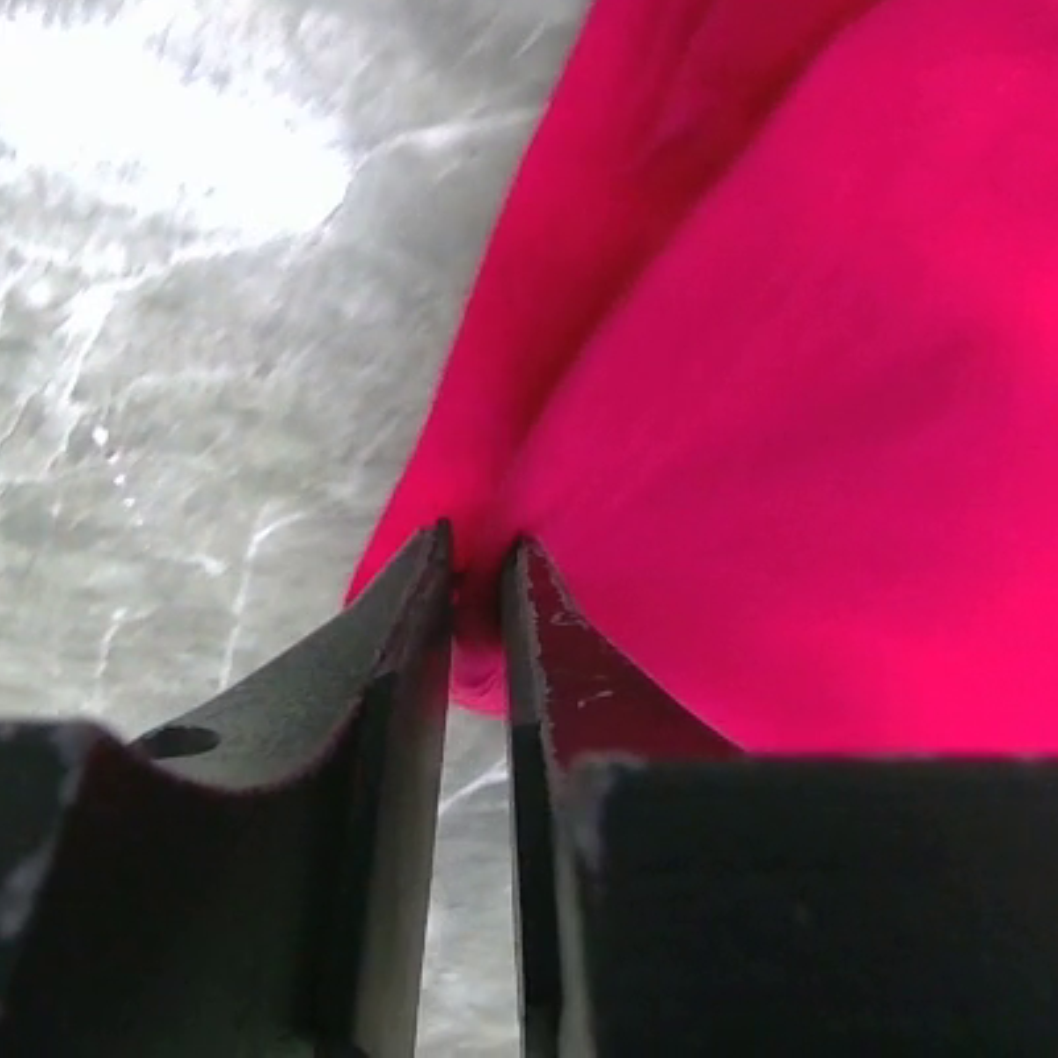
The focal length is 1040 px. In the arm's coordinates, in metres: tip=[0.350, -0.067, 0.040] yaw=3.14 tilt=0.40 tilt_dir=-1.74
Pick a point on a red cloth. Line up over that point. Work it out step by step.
Red cloth: pixel (906, 365)
Where the gripper would land: (474, 463)
Gap right in the picture ~ 0.070 m
Gap up in the picture ~ 0.017 m
Picture right, in the arm's axes = (cos(yaw), sin(yaw)) = (cos(3.14), sin(3.14)) = (-1.000, 0.002)
Picture up, in the arm's axes = (-sin(yaw), cos(yaw)) = (-0.002, -1.000)
Move = gap right * picture right + gap up * picture up = 0.070 * (-1.000, 0.002) + 0.017 * (-0.002, -1.000) = (-0.070, -0.017) m
Target = tip + move = (0.350, -0.067) + (-0.070, -0.017) = (0.280, -0.084) m
Distance to move = sqrt((-0.070)**2 + (-0.017)**2) = 0.072 m
Lined up already (within 0.02 m)? 0.072 >= 0.02, so no
